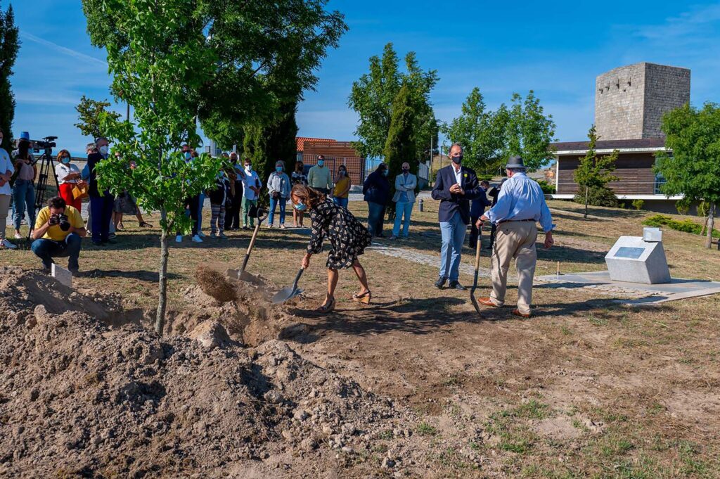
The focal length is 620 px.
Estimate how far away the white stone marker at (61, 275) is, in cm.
667.6
